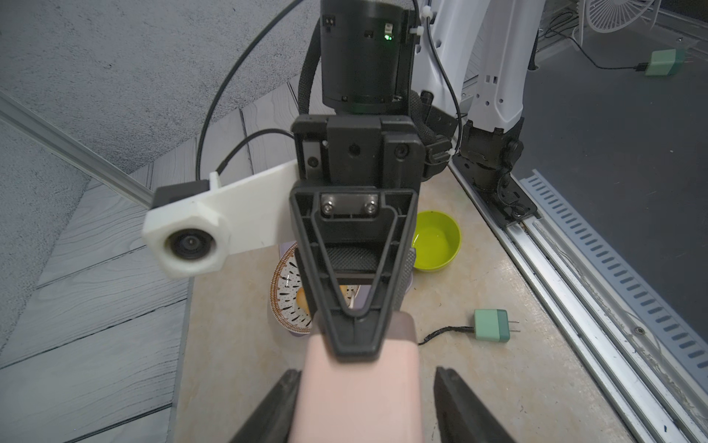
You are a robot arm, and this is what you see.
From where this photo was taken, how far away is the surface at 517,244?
From the lens, the surface at 517,244 is about 43.0 cm away.
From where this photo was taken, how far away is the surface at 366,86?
From the lens, the surface at 366,86 is about 15.9 cm away.
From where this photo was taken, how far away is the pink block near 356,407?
From the lens, the pink block near 356,407 is about 7.4 cm away.
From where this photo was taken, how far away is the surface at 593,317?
From the lens, the surface at 593,317 is about 35.6 cm away.
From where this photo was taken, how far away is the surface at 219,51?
From the lens, the surface at 219,51 is about 48.5 cm away.
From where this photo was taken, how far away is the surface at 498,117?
From the lens, the surface at 498,117 is about 35.5 cm away.
